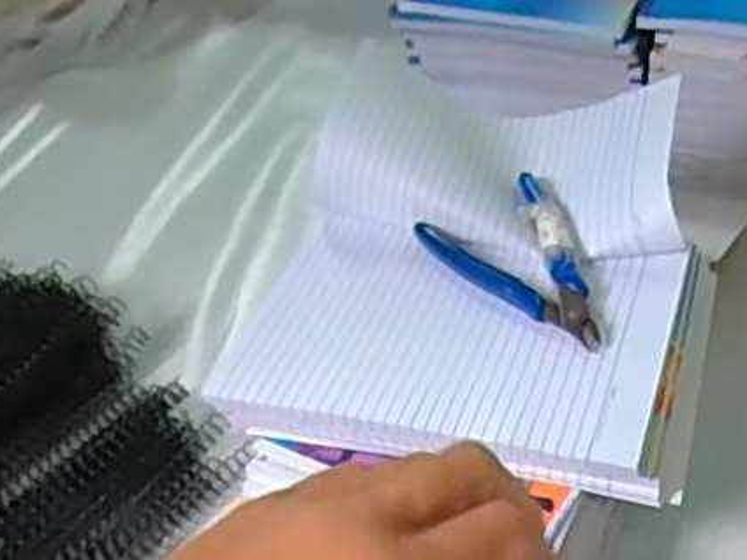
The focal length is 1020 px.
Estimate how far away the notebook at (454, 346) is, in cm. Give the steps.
Opposite edges: (209, 371), (688, 458)
Actual span across the line of sight ≈ 23.7 cm
Span in the image = √((688 − 209)² + (458 − 371)²) = 487 px
Depth = focal length × actual span / span in the image = 1020 × 23.7 / 487 = 49.6 cm
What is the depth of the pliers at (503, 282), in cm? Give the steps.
Opposite edges: (520, 174), (601, 346)
Actual span across the line of sight ≈ 9.1 cm
Span in the image = √((601 − 520)² + (346 − 174)²) = 190 px
Depth = focal length × actual span / span in the image = 1020 × 9.1 / 190 = 48.9 cm
